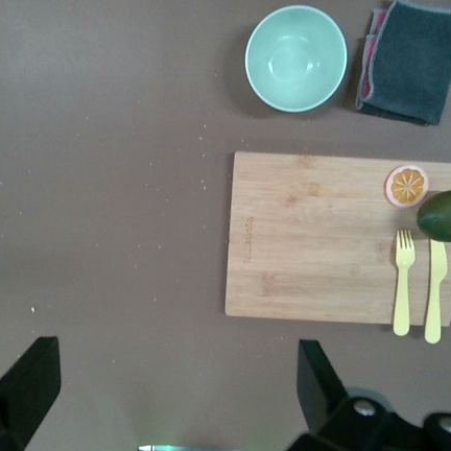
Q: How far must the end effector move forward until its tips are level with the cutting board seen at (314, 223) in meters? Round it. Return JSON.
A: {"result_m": 0.39}
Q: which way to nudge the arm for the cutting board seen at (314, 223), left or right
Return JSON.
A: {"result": "right"}
